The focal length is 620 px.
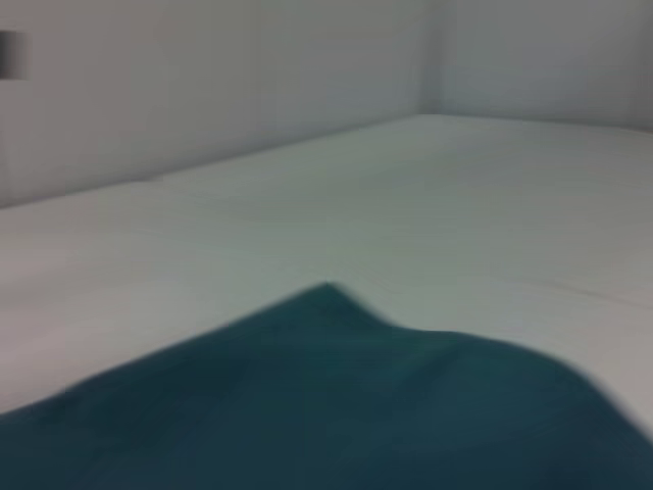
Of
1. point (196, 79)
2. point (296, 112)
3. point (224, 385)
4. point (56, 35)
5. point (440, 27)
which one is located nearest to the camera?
point (224, 385)

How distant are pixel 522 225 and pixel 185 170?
49.4 centimetres

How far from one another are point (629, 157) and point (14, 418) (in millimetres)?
744

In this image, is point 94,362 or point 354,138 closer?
point 94,362

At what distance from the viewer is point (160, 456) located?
0.284 m

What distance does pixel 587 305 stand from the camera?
407mm

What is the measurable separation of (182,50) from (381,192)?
367 mm

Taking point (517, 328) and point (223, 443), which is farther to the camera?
point (517, 328)

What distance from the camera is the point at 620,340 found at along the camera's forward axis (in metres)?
0.363

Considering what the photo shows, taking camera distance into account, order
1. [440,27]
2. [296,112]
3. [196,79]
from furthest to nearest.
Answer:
[440,27]
[296,112]
[196,79]

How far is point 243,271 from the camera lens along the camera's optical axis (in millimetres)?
499

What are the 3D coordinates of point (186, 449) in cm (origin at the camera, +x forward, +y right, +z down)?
(28.7, -6.7, 9.3)

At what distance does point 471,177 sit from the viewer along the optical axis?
0.741 meters

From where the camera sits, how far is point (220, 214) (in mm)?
656

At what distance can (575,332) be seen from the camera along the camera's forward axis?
37.3cm

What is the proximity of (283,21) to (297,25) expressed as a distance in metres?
0.029

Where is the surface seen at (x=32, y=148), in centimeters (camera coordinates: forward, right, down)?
(75.7, -36.3, -12.0)

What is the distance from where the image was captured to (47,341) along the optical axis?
402 mm

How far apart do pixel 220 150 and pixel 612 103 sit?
23.80 inches

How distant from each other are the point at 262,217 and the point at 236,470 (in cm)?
38.9

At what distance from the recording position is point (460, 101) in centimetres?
115.1

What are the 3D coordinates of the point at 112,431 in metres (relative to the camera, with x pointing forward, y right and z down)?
(0.302, -0.106, 0.089)

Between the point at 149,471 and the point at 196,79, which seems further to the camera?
the point at 196,79
